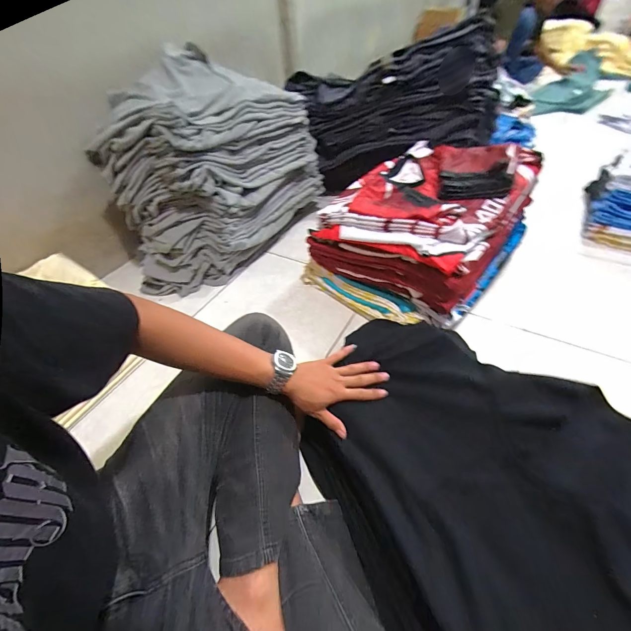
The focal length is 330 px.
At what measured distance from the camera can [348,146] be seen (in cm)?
107.3

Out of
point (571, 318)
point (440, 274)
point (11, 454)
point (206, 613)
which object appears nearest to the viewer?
point (11, 454)

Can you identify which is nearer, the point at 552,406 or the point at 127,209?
the point at 552,406

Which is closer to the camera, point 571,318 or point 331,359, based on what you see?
point 331,359

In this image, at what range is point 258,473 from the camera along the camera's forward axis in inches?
19.18

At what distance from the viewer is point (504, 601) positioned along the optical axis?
1.360ft

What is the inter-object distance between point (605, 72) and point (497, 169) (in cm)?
179.5

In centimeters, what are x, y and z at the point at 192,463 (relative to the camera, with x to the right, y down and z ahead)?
(-18.0, 21.6, 47.6)

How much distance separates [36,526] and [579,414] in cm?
60.3

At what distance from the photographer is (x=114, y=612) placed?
0.354 meters

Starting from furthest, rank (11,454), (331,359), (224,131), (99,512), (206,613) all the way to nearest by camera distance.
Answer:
(224,131) > (331,359) > (99,512) > (206,613) > (11,454)

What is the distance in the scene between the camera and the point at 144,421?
500 millimetres

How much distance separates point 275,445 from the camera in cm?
53.2

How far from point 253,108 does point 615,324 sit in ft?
3.693

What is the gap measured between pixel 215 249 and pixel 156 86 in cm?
39.6

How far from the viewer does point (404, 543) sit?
0.482 meters

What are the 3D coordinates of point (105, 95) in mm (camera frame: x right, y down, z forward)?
(-485, -506, 752)

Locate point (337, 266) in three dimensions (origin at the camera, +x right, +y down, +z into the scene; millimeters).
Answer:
(57, -126, 841)

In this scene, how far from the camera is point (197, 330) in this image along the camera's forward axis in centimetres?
45.0

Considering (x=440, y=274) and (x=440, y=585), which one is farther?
(x=440, y=274)

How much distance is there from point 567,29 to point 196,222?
8.157 ft

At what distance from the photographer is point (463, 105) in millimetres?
976

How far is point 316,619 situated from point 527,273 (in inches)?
38.35
